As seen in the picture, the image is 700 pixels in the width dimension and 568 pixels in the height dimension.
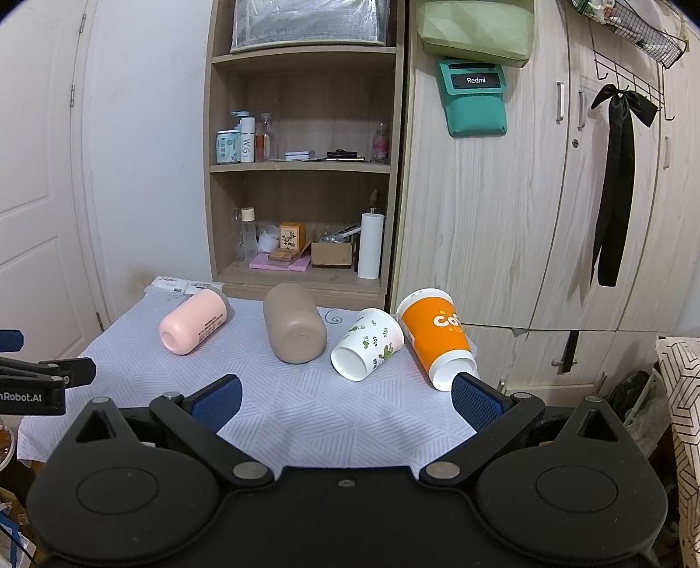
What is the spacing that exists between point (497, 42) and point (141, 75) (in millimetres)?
1253

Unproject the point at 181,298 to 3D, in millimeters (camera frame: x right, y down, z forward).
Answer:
(-301, -8, 547)

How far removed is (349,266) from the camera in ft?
3.091

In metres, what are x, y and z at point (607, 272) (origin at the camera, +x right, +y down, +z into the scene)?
(0.607, -0.070, 0.571)

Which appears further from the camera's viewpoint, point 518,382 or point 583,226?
point 518,382

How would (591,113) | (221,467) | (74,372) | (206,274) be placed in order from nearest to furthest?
(221,467) < (74,372) < (591,113) < (206,274)

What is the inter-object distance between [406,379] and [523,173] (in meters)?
0.538

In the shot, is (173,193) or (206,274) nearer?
(173,193)

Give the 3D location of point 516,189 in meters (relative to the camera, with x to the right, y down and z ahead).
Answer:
(0.379, -0.252, 0.623)

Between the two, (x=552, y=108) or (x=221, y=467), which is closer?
(x=221, y=467)

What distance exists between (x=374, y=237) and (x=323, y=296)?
201 mm

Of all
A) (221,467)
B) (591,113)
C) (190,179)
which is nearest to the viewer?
(221,467)

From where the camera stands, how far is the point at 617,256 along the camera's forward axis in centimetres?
53.5

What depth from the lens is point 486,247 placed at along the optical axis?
691 millimetres

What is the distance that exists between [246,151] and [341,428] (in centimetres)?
70.9

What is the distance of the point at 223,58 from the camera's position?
594mm

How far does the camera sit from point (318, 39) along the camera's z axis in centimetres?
55.9

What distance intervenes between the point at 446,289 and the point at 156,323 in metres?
0.619

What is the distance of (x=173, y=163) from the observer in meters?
1.036

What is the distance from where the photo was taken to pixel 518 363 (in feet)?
2.719

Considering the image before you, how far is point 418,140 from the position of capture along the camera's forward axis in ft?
1.992

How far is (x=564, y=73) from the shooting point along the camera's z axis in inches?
18.72

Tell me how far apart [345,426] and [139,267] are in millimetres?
1331
